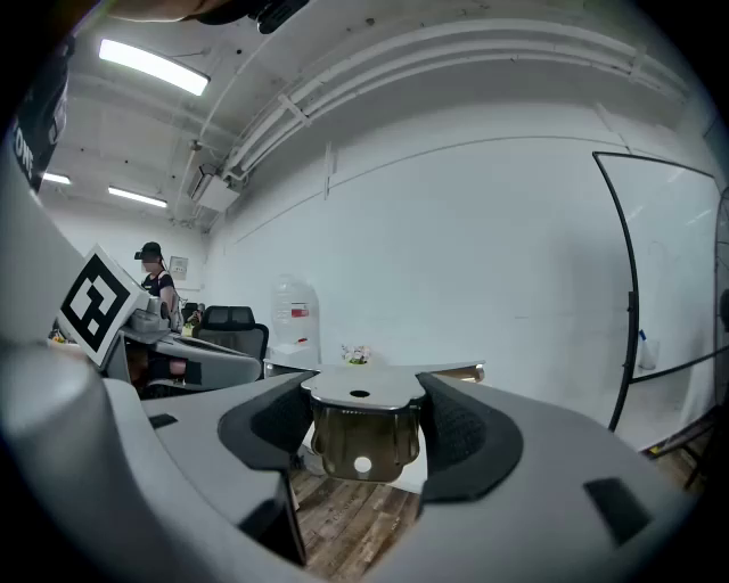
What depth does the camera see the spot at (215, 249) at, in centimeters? The depth is 317.2 cm.
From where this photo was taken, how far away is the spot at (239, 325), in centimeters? Estimated at 96.5 cm.
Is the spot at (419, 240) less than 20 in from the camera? No.
